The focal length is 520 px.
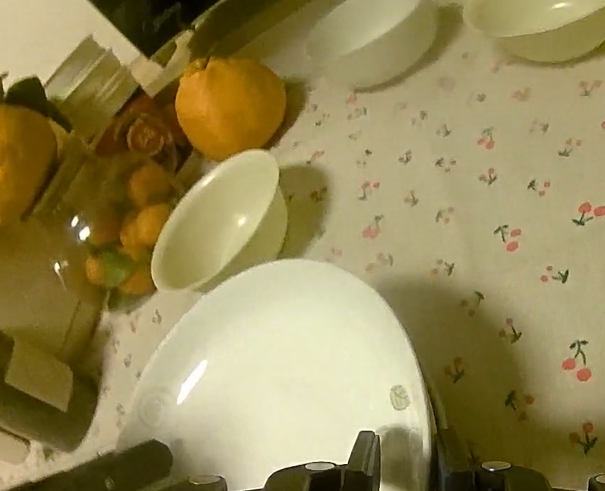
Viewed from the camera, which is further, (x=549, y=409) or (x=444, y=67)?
(x=444, y=67)

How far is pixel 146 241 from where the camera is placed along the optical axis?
1.463ft

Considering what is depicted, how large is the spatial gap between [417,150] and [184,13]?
25.0 centimetres

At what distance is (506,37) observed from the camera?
29.1 centimetres

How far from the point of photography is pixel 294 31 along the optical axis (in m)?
0.494

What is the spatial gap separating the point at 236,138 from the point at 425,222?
0.211 m

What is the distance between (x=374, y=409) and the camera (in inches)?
6.63

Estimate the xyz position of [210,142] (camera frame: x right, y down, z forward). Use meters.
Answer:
(-0.081, -0.090, 0.454)

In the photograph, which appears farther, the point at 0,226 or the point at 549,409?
the point at 0,226

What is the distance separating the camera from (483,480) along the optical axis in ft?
0.291

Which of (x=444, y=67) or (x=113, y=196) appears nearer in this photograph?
(x=444, y=67)

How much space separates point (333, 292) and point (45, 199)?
0.307 m

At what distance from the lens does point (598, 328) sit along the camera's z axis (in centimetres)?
19.6

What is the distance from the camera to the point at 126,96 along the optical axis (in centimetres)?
48.4

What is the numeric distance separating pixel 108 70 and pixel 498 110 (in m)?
0.357

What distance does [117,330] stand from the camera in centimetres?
45.9

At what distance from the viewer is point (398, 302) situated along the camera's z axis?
274mm

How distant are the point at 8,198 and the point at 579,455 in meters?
0.413

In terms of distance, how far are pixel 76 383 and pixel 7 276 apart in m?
0.117

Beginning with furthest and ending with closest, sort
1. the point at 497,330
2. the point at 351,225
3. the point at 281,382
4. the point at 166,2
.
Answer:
the point at 166,2
the point at 351,225
the point at 497,330
the point at 281,382

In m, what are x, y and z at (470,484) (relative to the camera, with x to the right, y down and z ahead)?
(0.031, 0.045, 0.090)

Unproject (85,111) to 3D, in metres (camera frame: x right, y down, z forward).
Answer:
(-0.208, -0.130, 0.465)

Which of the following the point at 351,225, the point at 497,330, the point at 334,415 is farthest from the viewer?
the point at 351,225
